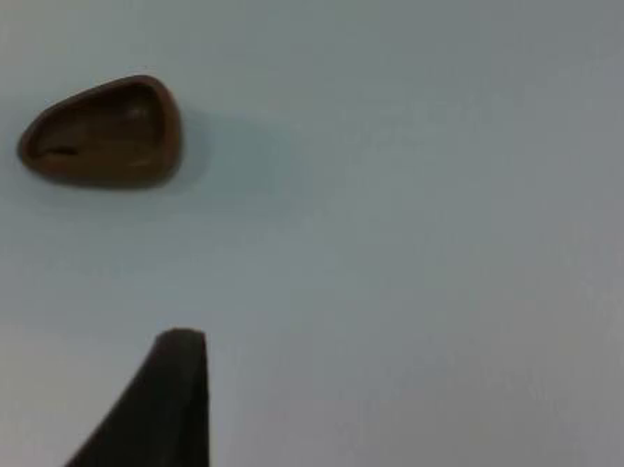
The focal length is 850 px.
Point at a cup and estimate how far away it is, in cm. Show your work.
Pixel: (102, 134)
Endpoints: (23, 132), (182, 132)
Size in the image = 182 - 23 = 159 px
Real size ≈ 9.3 cm
Depth = focal length · real size / size in the image = 850 · 9.3 / 159 = 49.7 cm
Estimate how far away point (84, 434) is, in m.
0.40
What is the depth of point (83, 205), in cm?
48.3
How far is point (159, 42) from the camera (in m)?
0.57
